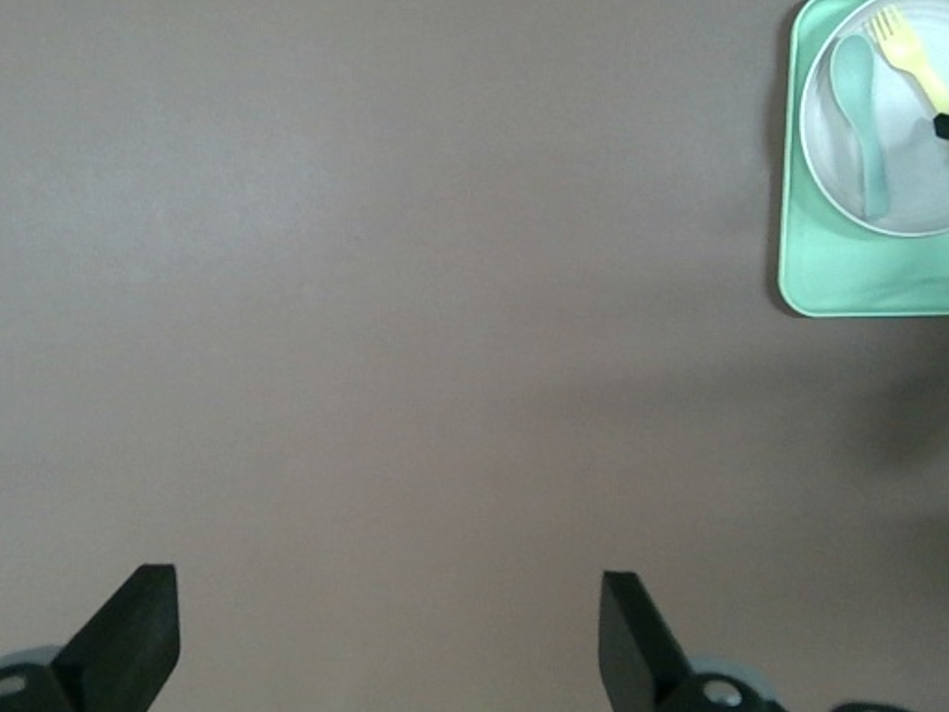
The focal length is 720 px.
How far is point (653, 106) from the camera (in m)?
0.595
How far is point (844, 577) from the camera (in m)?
0.650
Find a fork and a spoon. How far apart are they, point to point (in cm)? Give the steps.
Fork: at (892, 32), depth ~ 58.0 cm
Spoon: at (850, 69), depth ~ 58.6 cm
Offset in the image plane ~ 4.2 cm
Depth offset = 58.6 - 58.0 = 0.6 cm
Total distance = sqrt(offset in the image plane**2 + depth offset**2) = sqrt(4.2**2 + 0.6**2) = 4.2 cm
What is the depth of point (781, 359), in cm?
62.3
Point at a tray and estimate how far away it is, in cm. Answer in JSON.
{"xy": [842, 269], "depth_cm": 61.0}
